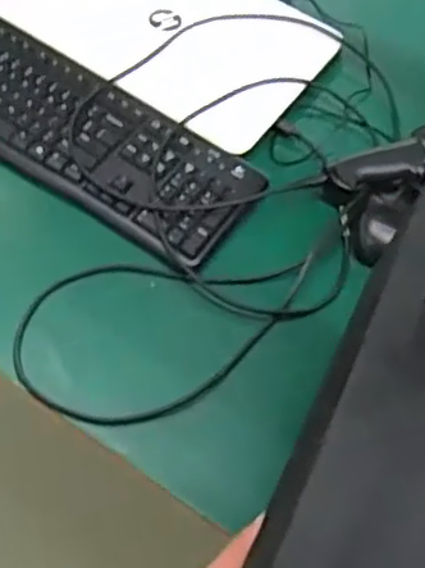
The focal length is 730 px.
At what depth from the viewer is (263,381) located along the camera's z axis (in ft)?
2.181

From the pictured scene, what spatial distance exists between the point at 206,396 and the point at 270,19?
494 millimetres

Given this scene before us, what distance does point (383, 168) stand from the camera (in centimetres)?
76.2

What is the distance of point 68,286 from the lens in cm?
69.2

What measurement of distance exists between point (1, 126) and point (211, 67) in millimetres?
261

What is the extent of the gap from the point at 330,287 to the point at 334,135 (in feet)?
0.664

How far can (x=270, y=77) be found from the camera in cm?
85.8

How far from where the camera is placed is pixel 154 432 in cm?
63.7

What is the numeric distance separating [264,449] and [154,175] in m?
0.300

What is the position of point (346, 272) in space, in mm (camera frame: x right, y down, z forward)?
(134, -13, 739)

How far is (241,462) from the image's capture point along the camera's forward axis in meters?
0.618

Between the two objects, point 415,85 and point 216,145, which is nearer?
point 216,145

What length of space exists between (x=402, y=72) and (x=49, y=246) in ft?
1.796

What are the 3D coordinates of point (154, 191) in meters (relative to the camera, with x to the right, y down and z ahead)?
(-0.060, -0.095, 0.744)

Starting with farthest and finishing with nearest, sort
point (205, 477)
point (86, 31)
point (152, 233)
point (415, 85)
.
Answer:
point (415, 85)
point (86, 31)
point (152, 233)
point (205, 477)

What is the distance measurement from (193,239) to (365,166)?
0.198 metres

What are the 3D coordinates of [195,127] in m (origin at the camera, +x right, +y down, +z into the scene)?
(-0.019, -0.173, 0.793)

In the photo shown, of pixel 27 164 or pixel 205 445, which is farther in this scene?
pixel 27 164

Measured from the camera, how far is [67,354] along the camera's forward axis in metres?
0.665

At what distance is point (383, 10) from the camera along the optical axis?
1056mm

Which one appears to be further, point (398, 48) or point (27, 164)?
point (398, 48)

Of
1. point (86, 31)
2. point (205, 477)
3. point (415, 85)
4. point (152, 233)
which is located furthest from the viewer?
point (415, 85)

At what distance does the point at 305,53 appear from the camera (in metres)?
0.871
